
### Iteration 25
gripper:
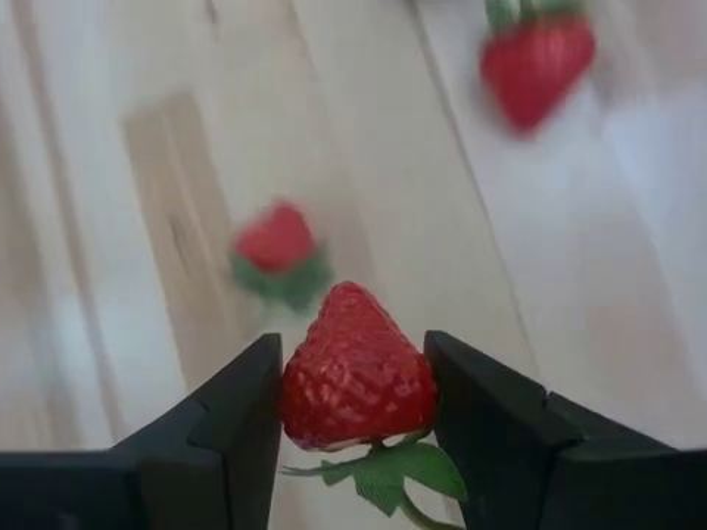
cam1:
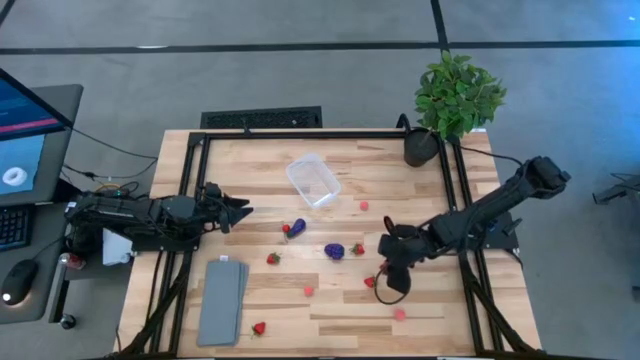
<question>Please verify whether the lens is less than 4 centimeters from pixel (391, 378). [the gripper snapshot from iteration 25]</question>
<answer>No</answer>

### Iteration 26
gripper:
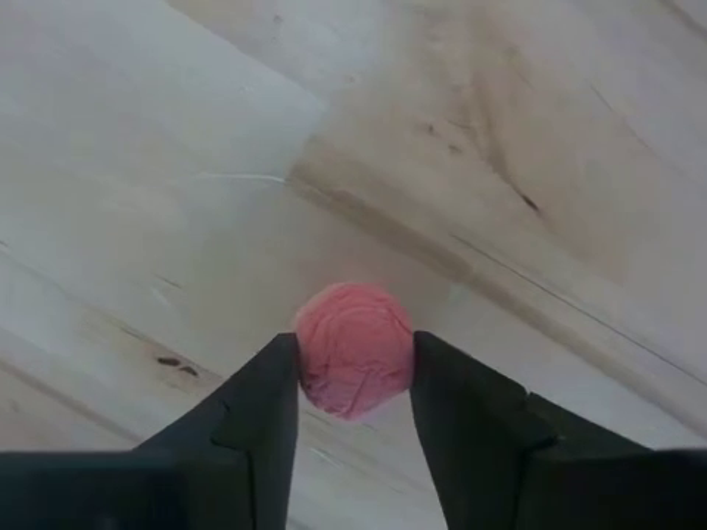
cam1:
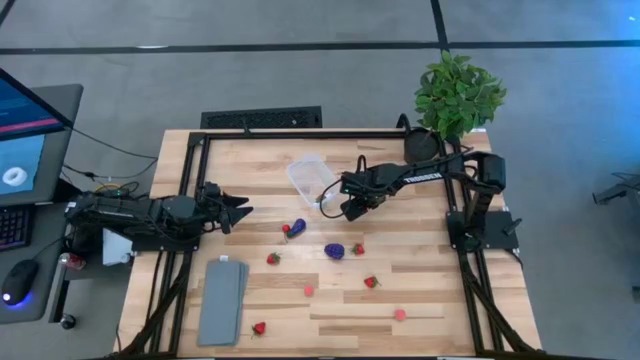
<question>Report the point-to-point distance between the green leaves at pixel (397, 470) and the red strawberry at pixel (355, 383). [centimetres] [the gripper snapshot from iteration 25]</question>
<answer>2.1 centimeters</answer>
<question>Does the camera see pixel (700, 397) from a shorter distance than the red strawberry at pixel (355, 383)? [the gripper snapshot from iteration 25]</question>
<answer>No</answer>
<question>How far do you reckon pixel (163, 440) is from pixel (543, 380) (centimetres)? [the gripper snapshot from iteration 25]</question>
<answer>14.9 centimeters</answer>
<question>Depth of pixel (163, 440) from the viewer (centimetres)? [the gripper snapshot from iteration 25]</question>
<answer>5.8 centimeters</answer>
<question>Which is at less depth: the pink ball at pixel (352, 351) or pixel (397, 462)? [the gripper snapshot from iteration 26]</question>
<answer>The pink ball at pixel (352, 351)</answer>
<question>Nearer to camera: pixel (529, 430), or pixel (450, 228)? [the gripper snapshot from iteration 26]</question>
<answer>Pixel (529, 430)</answer>
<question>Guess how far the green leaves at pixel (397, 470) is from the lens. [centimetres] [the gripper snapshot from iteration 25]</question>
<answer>9.5 centimeters</answer>
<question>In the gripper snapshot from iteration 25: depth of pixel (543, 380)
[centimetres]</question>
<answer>17.5 centimeters</answer>
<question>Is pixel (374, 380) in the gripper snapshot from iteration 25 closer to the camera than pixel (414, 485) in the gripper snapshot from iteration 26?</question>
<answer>Yes</answer>
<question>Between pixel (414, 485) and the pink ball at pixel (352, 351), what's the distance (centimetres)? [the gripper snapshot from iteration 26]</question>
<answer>5.8 centimeters</answer>
